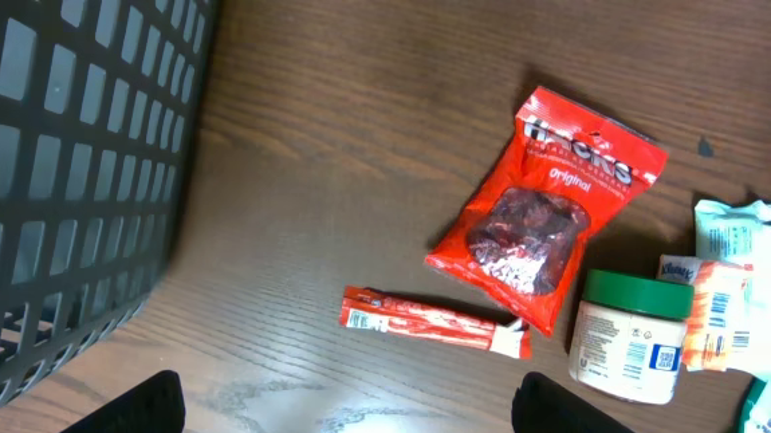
distance from fingertips to the basket at [47, 174] (mm) = 160
the red bag at [545, 208] left-right offset from the jaws (mm; use signs: + is right) = 147
the red bag at [545, 208] offset from the fingertips along pointing direction (mm) = 228
